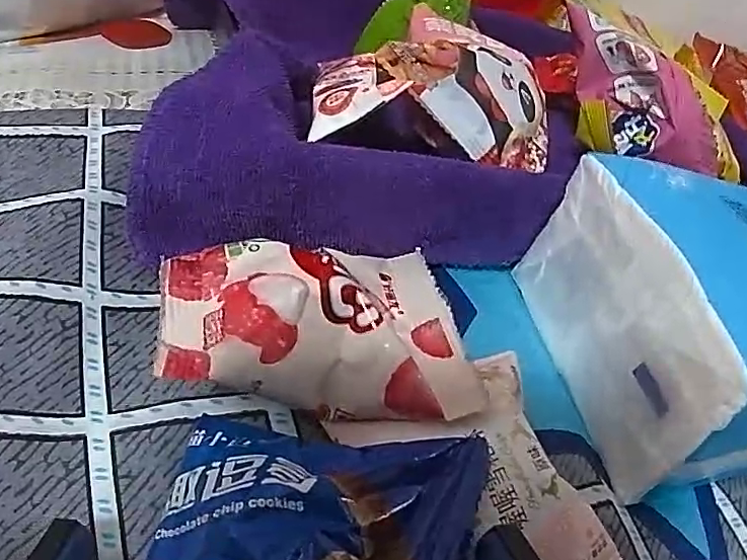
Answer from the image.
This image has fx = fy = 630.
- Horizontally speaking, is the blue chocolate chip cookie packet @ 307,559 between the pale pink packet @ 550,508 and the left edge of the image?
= yes
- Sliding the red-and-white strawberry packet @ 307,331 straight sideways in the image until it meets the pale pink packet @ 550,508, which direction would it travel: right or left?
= right
